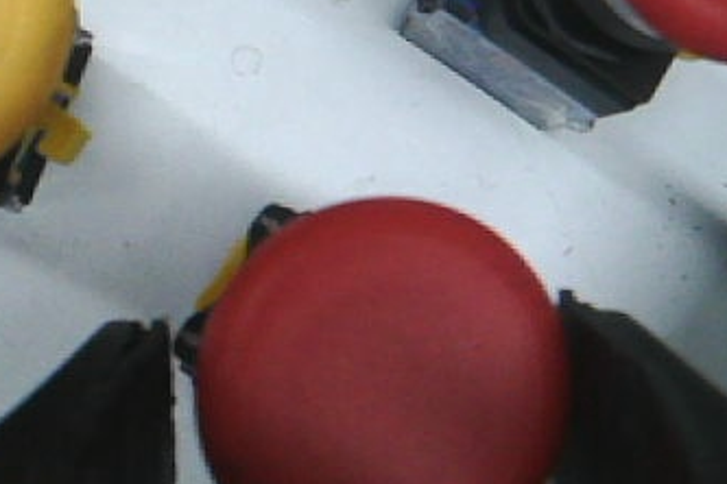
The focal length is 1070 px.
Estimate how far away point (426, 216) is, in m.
0.12
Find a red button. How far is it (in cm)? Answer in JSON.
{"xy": [385, 356], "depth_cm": 10.9}
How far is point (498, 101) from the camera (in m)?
0.20
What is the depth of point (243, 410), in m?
0.11
